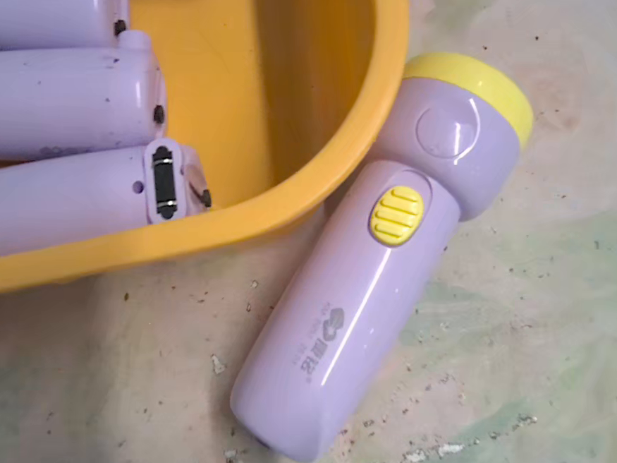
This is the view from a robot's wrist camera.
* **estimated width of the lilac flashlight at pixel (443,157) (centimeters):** 3.3
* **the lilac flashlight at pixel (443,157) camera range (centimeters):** 13.6
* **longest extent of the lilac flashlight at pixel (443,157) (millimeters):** 119
